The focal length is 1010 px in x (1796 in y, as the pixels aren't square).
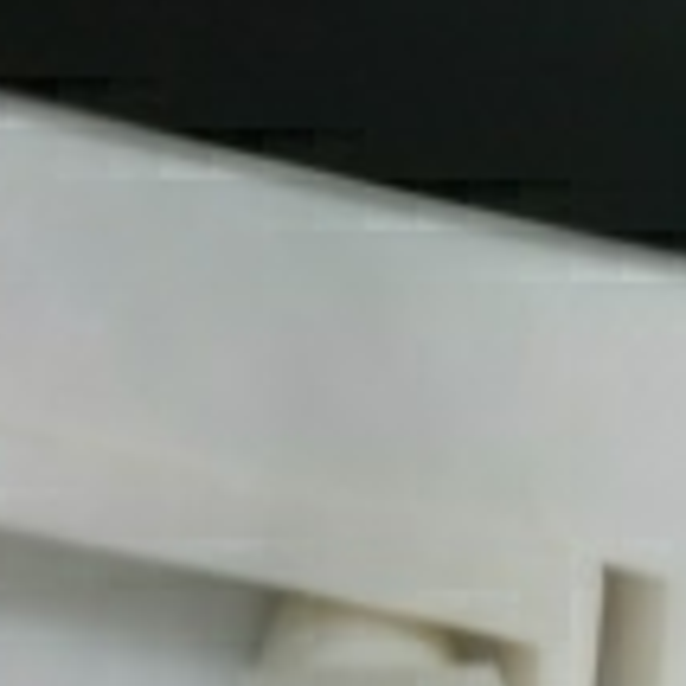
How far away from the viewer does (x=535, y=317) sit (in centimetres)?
11.6

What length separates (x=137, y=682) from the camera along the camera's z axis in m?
0.145

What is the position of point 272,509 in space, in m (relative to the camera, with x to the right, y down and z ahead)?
(-0.008, 0.011, 0.117)

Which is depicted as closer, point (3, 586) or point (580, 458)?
point (580, 458)

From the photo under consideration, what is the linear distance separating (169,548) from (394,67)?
5.1 cm

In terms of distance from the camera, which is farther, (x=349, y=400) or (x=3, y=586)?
(x=3, y=586)

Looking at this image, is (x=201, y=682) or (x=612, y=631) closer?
(x=612, y=631)

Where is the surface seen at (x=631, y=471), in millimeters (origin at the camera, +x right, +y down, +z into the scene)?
(33, 8, 118)

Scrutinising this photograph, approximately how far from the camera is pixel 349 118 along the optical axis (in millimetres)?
142

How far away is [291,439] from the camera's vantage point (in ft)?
0.383

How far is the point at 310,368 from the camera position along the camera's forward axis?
0.116 metres

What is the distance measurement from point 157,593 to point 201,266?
4.0 centimetres

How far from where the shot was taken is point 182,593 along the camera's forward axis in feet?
0.473

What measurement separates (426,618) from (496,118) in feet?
0.145

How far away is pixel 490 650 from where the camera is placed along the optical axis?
0.122 metres

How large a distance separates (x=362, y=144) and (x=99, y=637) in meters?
0.055

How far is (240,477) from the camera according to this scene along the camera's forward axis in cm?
11.7

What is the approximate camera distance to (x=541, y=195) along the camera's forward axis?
0.143 meters

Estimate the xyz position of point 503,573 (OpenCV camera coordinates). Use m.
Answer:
(0.019, 0.015, 0.118)
